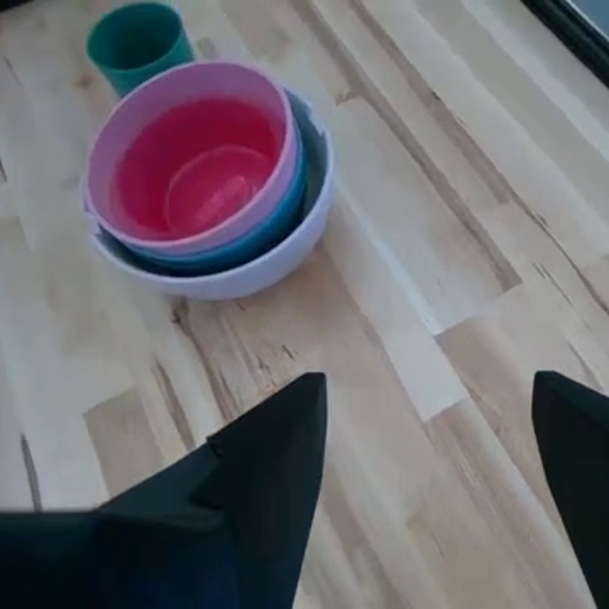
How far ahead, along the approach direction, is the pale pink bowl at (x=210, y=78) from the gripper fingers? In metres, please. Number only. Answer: 0.34
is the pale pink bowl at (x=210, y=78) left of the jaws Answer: Yes.
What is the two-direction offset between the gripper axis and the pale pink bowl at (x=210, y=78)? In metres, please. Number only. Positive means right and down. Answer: -0.14, -0.07
